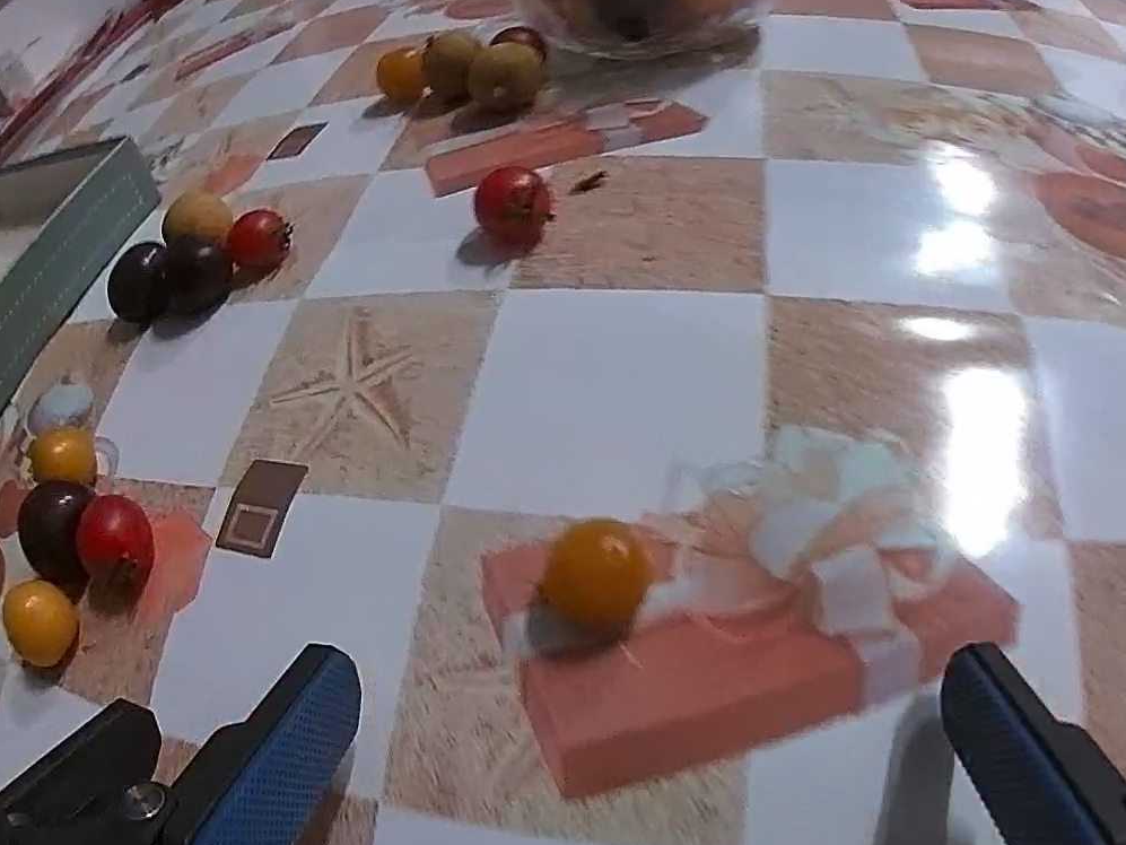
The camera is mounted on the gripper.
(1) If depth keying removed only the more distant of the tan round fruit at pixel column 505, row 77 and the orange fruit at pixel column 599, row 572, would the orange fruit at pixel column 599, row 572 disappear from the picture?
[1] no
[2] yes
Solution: 1
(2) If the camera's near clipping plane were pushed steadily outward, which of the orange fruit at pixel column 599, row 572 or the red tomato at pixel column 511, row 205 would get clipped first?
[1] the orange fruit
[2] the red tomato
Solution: 1
